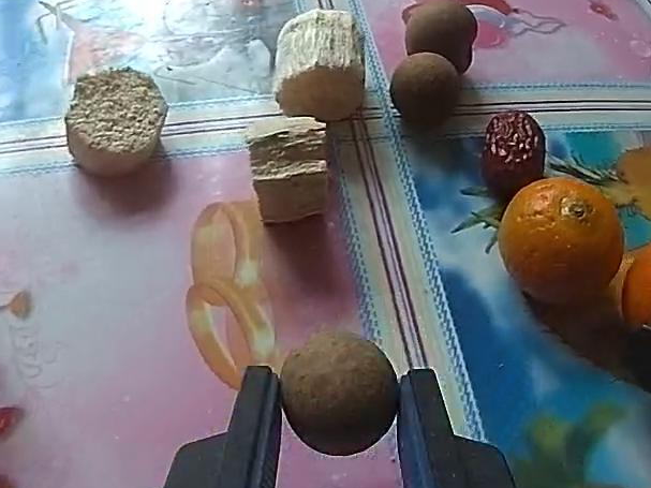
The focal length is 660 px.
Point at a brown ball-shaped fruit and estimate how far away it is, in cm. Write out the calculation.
Location: (340, 383)
Edge pixels: (302, 346), (376, 440)
Span in the image = √((376 - 302)² + (440 - 346)²) = 120 px
Physical span ≈ 2.2 cm
Distance from the camera = focal length · physical span / span in the image = 660 · 2.2 / 120 = 12.1 cm
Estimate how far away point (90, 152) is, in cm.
17.2
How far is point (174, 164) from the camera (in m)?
0.186
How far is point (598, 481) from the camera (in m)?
0.145
